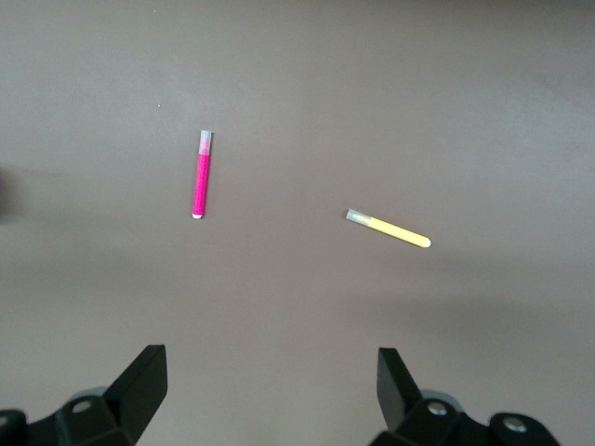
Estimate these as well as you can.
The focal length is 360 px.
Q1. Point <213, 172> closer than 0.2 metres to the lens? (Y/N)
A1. N

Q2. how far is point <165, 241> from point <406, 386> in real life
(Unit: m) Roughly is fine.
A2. 0.52 metres

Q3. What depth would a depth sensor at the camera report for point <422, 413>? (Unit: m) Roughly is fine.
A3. 0.10 metres

